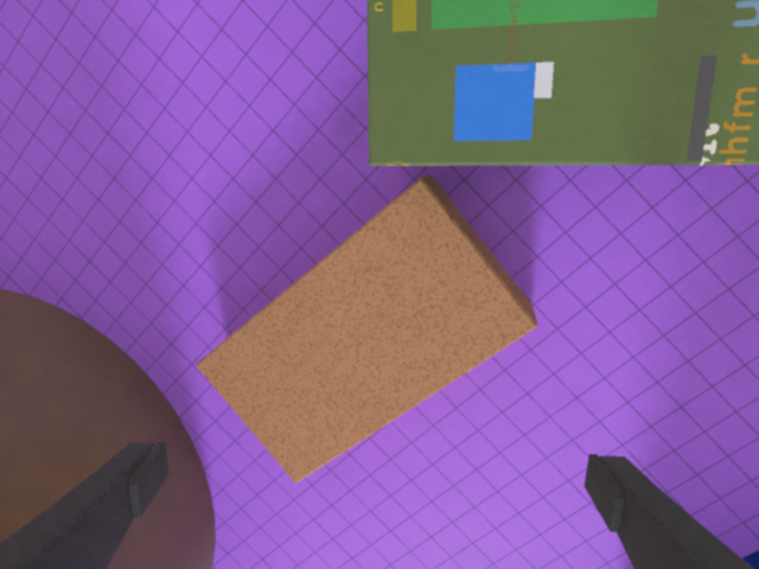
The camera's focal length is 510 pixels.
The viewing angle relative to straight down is 19°.
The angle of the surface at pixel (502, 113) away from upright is 90°.
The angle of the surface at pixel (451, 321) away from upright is 90°.
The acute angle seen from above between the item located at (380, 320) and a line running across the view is 40°.
